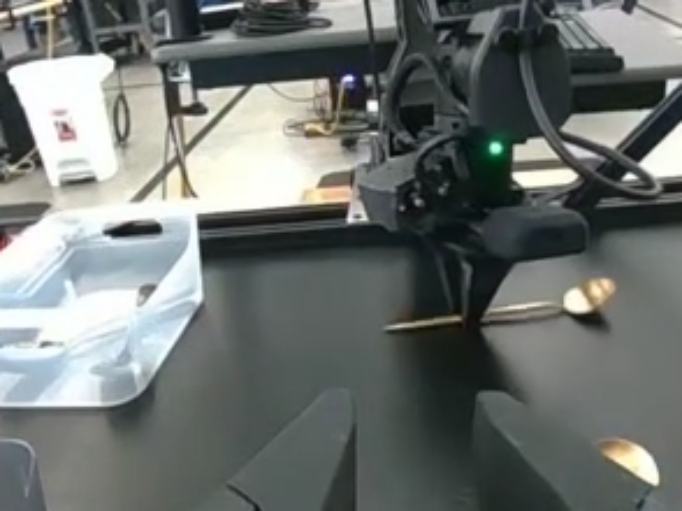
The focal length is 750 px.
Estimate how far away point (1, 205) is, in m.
3.59
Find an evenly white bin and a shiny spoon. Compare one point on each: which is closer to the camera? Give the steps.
Evenly white bin: pixel (59, 84), depth ≈ 346.3 cm
Shiny spoon: pixel (585, 298), depth ≈ 57.9 cm
Compare the depths: 57.9 < 346.3
Closer to the camera: shiny spoon
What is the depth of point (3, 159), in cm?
410.9
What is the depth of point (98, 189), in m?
3.62
